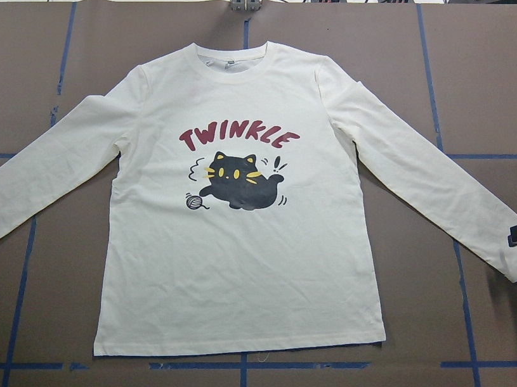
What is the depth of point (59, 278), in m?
0.81
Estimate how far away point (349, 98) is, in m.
0.93
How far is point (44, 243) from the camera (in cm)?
82.9
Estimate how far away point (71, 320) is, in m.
0.79
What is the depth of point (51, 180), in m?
0.87
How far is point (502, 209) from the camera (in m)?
0.86
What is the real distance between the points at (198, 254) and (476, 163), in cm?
58.6
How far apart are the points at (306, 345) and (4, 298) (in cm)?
54.2
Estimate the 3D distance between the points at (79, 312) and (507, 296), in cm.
77.2
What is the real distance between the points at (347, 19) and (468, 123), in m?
0.36
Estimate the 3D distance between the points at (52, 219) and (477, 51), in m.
0.97
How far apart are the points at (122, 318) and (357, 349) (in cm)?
41.5
